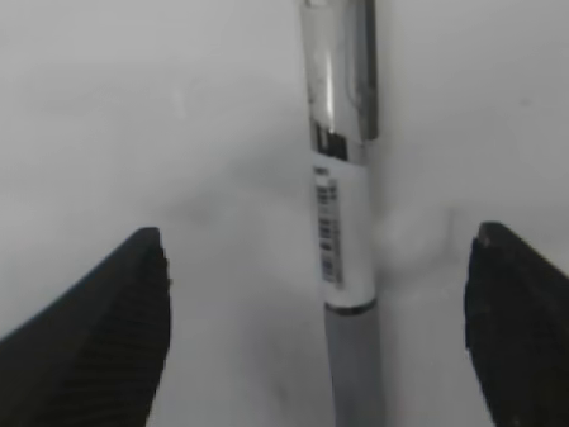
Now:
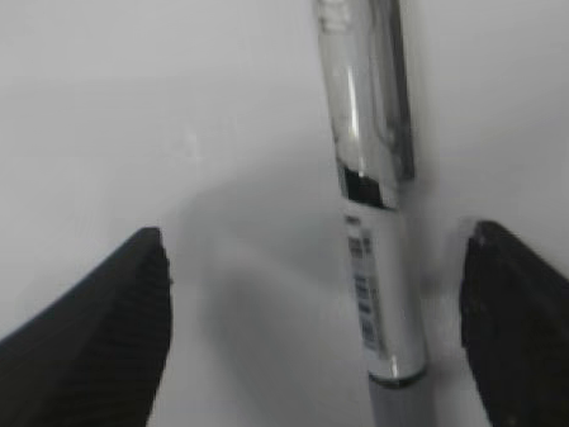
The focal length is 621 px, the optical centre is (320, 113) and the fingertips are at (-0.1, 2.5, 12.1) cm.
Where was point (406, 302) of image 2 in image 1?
[363, 241]
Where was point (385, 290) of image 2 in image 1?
[346, 231]
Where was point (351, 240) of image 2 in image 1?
[318, 188]
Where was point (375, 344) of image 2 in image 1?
[333, 277]
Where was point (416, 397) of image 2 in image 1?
[366, 322]
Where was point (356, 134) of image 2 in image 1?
[329, 96]
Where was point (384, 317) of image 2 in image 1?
[343, 254]
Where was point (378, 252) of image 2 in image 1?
[342, 199]
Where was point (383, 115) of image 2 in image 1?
[353, 81]
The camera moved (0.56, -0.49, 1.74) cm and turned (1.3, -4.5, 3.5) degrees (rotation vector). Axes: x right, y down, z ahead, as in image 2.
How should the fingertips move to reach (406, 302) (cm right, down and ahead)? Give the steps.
Same point in image 1: (363, 241)
Lens distortion: small
Corrected for the turn = (363, 241) rotated by (-1.3, 4.5, -3.5) degrees = (421, 253)
Parallax in y = 253 - 302 = -49 px
Pixels from centre = 253 - 113 = 140 px
Depth = (focal length * move down - pixels from centre * move ahead) / parallax = (621 * (-0.49) - 140 * 1.74) / (-49) = (-304.29 - 243.6) / (-49) = -547.89 / (-49) = 11.2 cm
Right of the camera = (x - centre x) * depth / focal length = (406 - 320) * 11.2 / 621 = 1.6 cm
Down from the camera = (y - centre y) * depth / focal length = (302 - 113) * 11.2 / 621 = 3.4 cm
From the fingertips = (right, down, depth) - fingertips = (1.6, 3.4, 11.2) - (-0.1, 2.5, 12.1) = (1.7, 0.9, -0.9) cm
Between the fingers? yes
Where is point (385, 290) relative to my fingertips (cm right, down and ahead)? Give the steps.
Same point in image 1: (346, 231)
Lens distortion: small
Corrected for the turn = (346, 231) rotated by (-1.3, 4.5, -3.5) degrees = (403, 243)
Parallax in y = 243 - 290 = -47 px
Pixels from centre = 243 - 113 = 130 px
Depth = (focal length * move down - pixels from centre * move ahead) / parallax = (621 * (-0.49) - 130 * 1.74) / (-47) = (-304.29 - 226.2) / (-47) = -530.49 / (-47) = 11.3 cm
Right of the camera = (x - centre x) * depth / focal length = (385 - 320) * 11.3 / 621 = 1.2 cm
Down from the camera = (y - centre y) * depth / focal length = (290 - 113) * 11.3 / 621 = 3.2 cm
From the fingertips = (right, down, depth) - fingertips = (1.2, 3.2, 11.3) - (-0.1, 2.5, 12.1) = (1.3, 0.7, -0.8) cm
Between the fingers? yes
